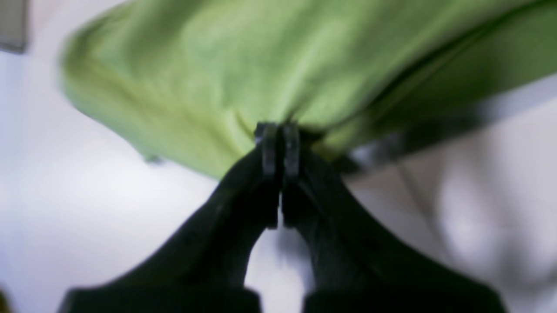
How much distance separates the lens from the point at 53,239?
8.82 inches

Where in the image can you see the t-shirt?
[243, 69]

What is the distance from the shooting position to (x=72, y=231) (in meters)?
0.215

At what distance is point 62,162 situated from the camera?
22.6cm

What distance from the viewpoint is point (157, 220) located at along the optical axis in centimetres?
18.1

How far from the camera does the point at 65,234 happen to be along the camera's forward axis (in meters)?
0.219

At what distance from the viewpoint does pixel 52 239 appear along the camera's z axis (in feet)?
0.737

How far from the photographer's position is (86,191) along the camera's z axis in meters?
0.211
